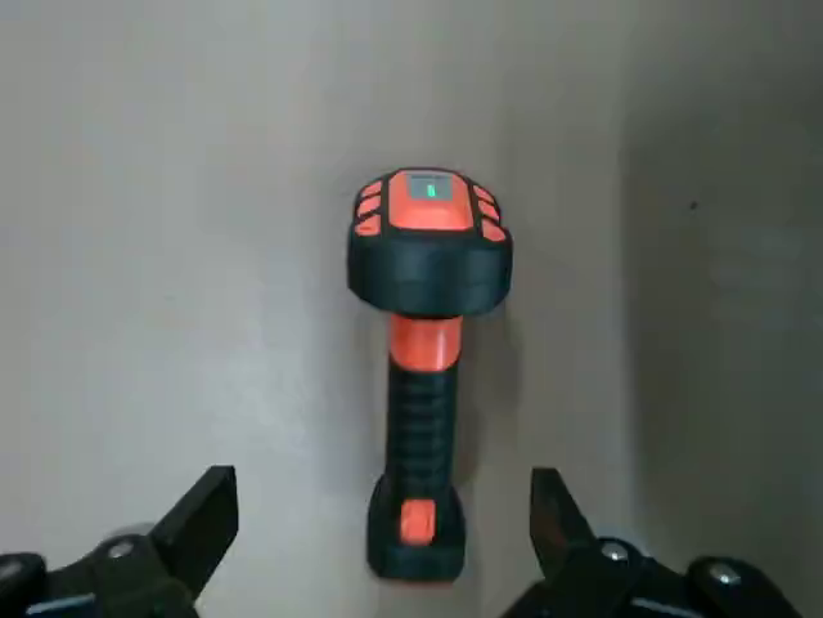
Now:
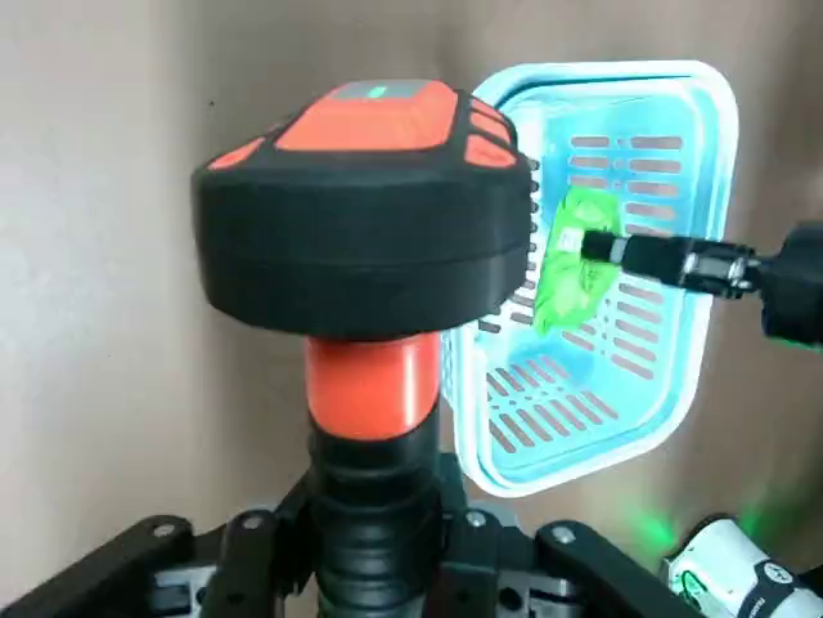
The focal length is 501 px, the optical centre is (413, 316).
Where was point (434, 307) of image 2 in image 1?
moved
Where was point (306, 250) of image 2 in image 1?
moved
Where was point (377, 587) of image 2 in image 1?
moved
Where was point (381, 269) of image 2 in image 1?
moved
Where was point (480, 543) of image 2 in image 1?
on the gripper
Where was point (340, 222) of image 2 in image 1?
moved
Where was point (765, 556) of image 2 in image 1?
out of view
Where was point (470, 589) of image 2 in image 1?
on the gripper
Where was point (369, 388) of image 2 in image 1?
moved
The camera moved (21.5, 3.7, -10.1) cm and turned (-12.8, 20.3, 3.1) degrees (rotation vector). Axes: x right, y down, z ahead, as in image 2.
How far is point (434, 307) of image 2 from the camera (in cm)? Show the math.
In image 1: it moved, so can't triangulate
Depth by eye ~ 8.3 cm
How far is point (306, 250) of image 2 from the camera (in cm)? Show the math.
In image 1: it moved, so can't triangulate
Depth by eye ~ 7.8 cm
